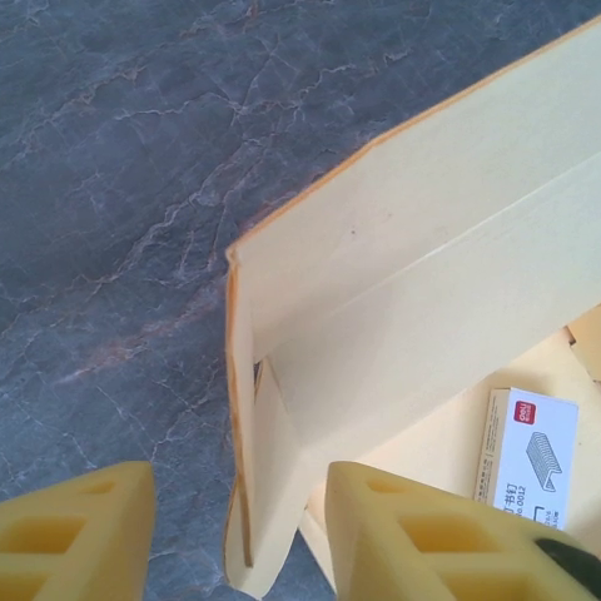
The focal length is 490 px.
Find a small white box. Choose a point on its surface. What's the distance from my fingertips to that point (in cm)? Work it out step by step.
Where the fingertips would meet: at (239, 484), depth ≈ 9.4 cm
Small white box: at (530, 431), depth ≈ 20.5 cm
Forward = object depth − fingertip depth = 20.5 − 9.4 = 11.1 cm
Right of the fingertips ≈ 12.3 cm
Down from the fingertips ≈ 2.0 cm
Straight-line distance = √(forward² + right² + down²) = √(11.1² + 12.3² + 2.0²) = 16.7 cm
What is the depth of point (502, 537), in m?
0.06
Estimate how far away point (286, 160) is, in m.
0.23
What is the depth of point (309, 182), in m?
0.23
